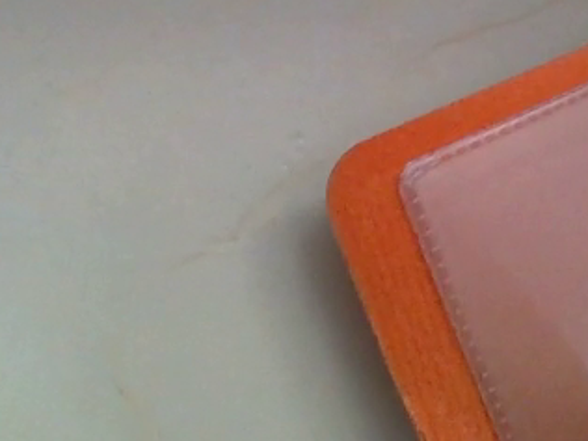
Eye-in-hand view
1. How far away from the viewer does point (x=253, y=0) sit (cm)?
about 10.3 centimeters
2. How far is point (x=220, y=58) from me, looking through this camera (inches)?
about 4.0 inches
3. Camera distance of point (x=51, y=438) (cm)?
about 9.7 centimeters
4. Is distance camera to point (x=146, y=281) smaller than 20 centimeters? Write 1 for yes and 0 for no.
1
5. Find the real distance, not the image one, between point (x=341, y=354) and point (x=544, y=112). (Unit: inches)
about 1.7 inches
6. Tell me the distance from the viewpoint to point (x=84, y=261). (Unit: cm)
about 9.8 centimeters
